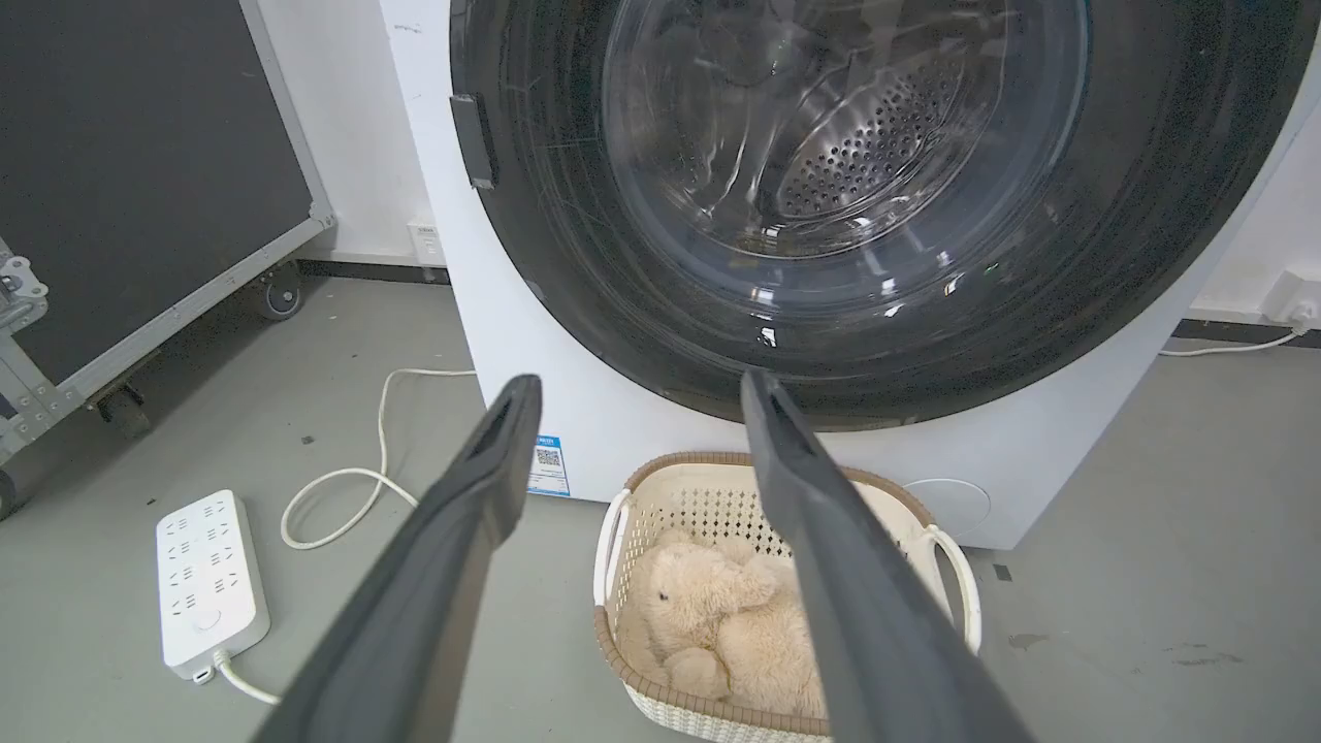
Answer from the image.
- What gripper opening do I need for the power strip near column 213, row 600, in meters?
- approximately 0.111m
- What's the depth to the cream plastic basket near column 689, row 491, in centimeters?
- approximately 54.5cm
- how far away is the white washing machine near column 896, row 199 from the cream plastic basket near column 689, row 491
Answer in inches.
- approximately 13.6in
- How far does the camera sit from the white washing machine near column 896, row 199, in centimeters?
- approximately 39.2cm
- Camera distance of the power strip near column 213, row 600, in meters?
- approximately 0.546m
